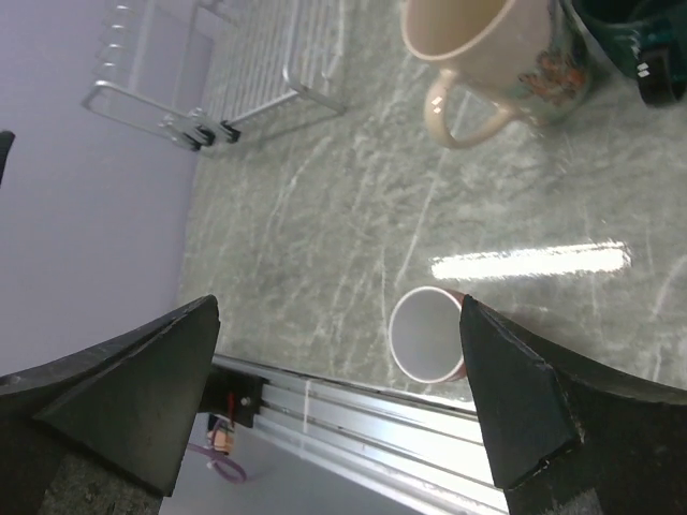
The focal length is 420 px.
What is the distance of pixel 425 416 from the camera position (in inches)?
15.27

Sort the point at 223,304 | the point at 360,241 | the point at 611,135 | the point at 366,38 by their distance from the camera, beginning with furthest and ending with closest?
the point at 223,304 → the point at 366,38 → the point at 360,241 → the point at 611,135

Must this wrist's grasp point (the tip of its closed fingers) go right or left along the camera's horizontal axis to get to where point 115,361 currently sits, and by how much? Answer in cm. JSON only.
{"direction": "left", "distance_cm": 4.5}

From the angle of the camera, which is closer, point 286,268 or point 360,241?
point 360,241

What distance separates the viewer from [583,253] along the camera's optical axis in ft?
1.028

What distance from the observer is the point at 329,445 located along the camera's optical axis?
47.2 cm

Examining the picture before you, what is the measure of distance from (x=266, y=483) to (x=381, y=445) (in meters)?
0.216

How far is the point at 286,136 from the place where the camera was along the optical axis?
2.168 ft

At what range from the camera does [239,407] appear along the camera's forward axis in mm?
609

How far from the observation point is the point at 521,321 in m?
0.339

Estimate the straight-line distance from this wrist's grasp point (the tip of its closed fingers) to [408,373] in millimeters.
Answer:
171

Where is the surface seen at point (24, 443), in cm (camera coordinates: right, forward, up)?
(-5.0, 6.3, -2.8)

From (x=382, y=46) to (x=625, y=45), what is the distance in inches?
12.90

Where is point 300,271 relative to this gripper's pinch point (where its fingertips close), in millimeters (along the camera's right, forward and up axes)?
(-64, 423, -4)

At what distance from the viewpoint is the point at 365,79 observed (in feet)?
1.770

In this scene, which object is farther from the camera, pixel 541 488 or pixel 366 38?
pixel 366 38

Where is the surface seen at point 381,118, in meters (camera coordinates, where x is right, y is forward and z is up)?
(0.036, 0.506, 0.165)

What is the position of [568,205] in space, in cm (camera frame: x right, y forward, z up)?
(17.0, 32.7, 3.9)

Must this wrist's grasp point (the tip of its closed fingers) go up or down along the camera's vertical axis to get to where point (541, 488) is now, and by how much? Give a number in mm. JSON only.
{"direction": "down", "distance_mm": 28}

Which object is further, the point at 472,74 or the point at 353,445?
the point at 353,445

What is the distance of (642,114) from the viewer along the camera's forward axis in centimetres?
30.0

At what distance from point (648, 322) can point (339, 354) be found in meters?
0.307

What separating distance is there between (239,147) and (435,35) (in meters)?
0.546

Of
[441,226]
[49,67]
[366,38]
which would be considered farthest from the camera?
[49,67]

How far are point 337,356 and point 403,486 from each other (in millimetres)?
153

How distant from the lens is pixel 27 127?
2.415ft

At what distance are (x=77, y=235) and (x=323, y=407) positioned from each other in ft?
1.966
